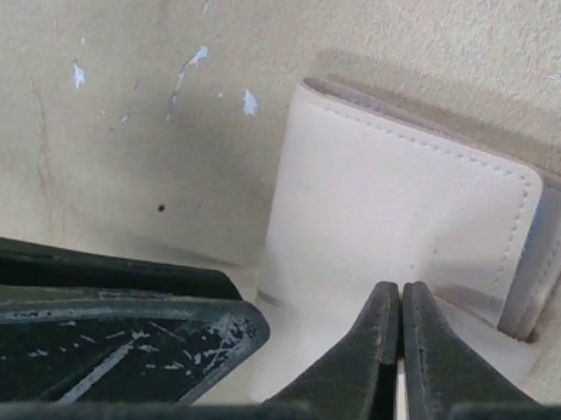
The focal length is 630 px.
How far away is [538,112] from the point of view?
0.143m

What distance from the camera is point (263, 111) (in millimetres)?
190

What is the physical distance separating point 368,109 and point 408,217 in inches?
1.18

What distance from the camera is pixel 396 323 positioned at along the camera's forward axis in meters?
0.115

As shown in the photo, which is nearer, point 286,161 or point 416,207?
point 416,207

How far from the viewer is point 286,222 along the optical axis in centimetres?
19.0

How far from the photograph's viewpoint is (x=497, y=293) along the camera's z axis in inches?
5.96

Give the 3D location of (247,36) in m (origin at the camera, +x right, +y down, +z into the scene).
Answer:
(-0.008, -0.049, 0.185)

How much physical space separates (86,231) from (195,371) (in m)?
0.105

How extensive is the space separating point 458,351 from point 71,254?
0.120 m

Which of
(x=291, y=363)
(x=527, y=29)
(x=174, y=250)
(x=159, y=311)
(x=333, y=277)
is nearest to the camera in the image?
(x=527, y=29)

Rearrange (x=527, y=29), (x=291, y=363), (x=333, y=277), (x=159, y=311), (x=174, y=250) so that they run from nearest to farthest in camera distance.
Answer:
(x=527, y=29) < (x=159, y=311) < (x=333, y=277) < (x=291, y=363) < (x=174, y=250)

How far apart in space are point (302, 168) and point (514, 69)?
65 mm

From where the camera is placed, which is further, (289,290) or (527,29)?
(289,290)

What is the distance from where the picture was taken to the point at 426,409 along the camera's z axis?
7.3cm

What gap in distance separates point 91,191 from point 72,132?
0.022m

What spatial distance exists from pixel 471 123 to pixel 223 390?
14.2 cm

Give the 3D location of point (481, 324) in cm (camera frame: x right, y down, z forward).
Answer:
(5.3, 3.0, 15.7)

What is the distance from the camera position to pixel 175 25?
0.653 feet

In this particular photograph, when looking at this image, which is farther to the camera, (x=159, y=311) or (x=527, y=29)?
(x=159, y=311)

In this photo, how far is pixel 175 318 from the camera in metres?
0.163

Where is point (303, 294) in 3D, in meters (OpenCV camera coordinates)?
(0.008, 0.026, 0.193)

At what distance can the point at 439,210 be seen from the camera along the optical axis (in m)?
0.154
